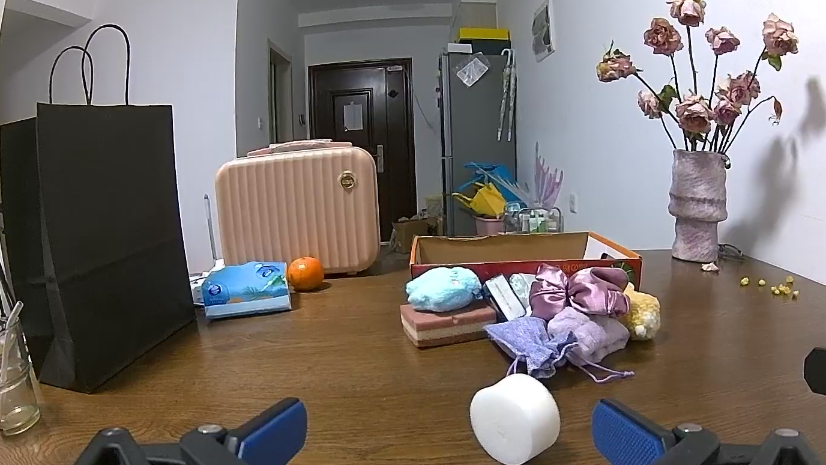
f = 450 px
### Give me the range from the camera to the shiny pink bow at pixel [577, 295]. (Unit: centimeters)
roughly 44.4 centimeters

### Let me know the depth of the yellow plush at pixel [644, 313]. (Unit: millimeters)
roughly 472 millimeters

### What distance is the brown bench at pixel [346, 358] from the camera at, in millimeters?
roughly 480 millimeters

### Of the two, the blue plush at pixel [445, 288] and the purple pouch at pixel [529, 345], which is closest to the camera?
the purple pouch

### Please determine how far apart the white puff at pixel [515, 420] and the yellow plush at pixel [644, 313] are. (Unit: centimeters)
roughly 26.2 centimeters

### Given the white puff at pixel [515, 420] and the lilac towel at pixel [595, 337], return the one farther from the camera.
the lilac towel

